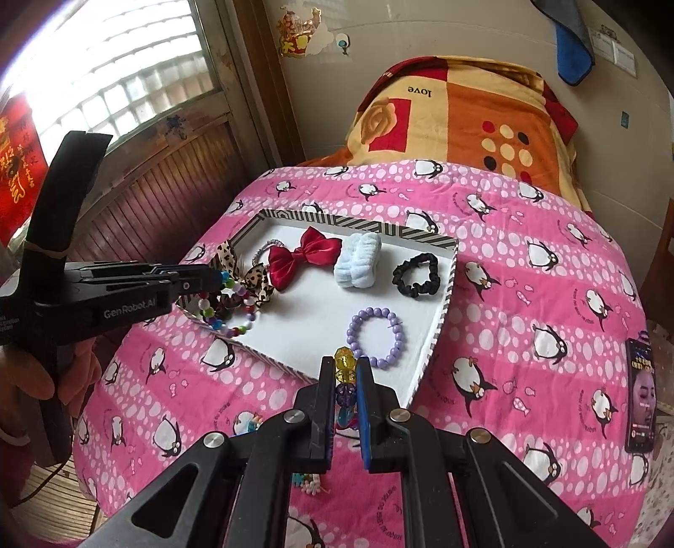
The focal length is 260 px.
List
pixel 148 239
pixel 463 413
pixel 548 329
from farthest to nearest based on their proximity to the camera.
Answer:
pixel 148 239 → pixel 548 329 → pixel 463 413

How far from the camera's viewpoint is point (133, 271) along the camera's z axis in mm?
154

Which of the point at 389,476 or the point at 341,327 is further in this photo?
the point at 341,327

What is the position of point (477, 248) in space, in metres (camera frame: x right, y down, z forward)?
(0.195, -0.072, 0.326)

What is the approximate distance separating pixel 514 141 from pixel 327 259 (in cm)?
45.2

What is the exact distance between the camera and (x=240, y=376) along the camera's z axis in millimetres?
276

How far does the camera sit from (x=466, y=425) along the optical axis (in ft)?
0.66

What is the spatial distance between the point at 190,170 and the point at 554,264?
766 mm

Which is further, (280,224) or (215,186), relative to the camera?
(215,186)

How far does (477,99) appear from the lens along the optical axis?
1.247ft

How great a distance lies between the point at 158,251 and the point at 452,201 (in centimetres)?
63.0

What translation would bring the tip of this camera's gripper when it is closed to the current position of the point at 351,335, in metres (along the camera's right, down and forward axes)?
(0.011, 0.003, 0.146)

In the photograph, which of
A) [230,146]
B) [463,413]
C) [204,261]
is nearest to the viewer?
[463,413]

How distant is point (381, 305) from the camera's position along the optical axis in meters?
0.30

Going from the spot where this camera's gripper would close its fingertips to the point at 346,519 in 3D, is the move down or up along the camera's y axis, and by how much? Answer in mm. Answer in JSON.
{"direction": "down", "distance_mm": 156}

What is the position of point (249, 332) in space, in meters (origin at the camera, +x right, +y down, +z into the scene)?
(-0.113, 0.042, 0.310)

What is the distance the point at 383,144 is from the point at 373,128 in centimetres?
5.9

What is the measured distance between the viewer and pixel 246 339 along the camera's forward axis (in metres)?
0.30

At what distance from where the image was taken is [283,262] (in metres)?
0.35

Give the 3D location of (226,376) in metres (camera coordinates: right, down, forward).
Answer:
(-0.134, 0.091, 0.278)

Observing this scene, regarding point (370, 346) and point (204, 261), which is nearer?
point (370, 346)

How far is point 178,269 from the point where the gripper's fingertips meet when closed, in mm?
133

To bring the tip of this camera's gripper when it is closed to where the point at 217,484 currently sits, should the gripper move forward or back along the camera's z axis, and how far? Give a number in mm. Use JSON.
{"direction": "back", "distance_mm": 83}

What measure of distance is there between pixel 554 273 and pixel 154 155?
0.77m

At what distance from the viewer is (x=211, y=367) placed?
0.947ft

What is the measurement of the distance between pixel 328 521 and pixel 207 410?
0.18 meters

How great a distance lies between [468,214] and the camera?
0.35 meters
